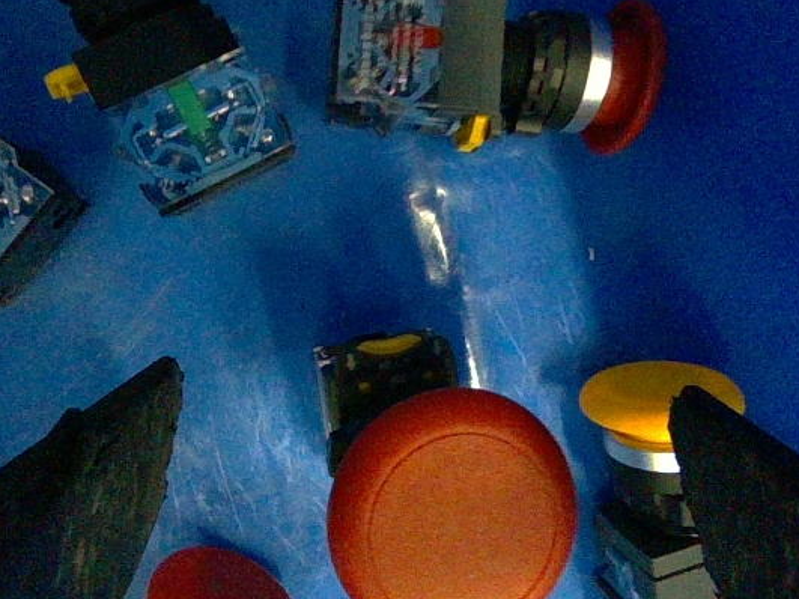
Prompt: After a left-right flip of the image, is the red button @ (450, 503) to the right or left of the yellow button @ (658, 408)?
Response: Right.

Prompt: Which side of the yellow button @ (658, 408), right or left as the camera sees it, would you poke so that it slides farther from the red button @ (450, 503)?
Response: Left.

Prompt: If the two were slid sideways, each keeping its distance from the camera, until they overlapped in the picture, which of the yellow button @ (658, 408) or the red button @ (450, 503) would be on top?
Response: The red button.

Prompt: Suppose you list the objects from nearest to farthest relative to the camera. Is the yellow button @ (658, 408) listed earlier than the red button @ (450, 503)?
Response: No.

